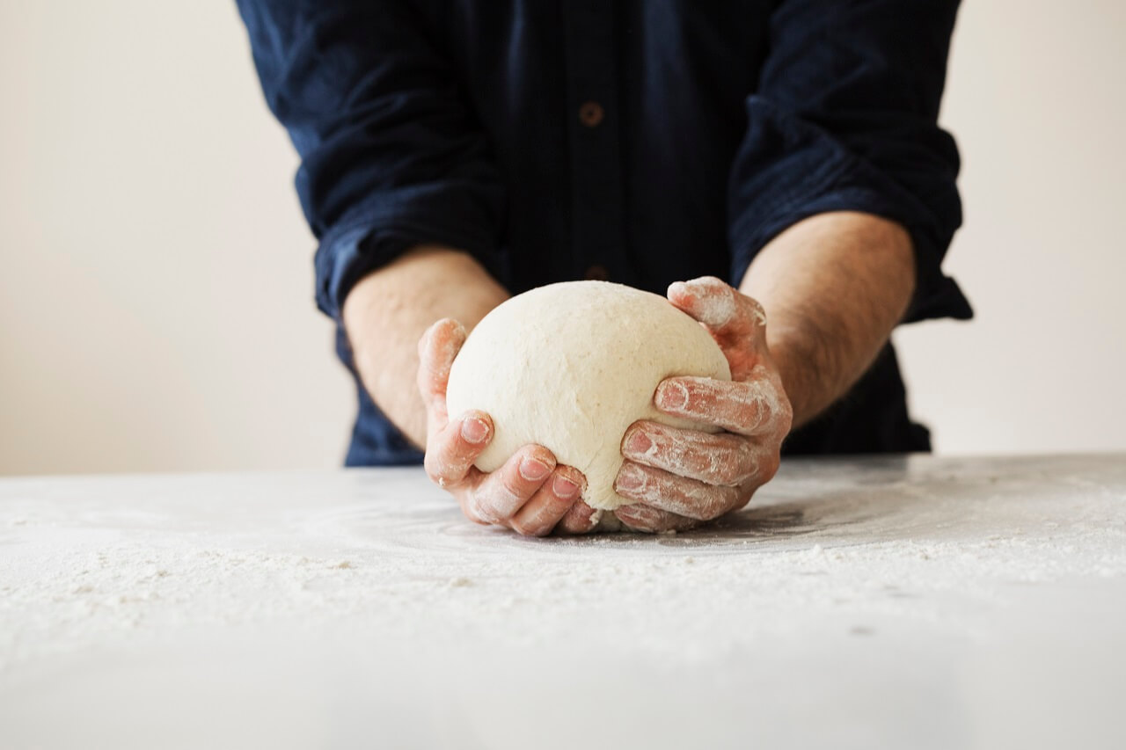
how wide would u say the flour-dusted dough near column 577, row 374 is
In mm, please. Tell me briefly.
Answer: 165 mm, roughly.
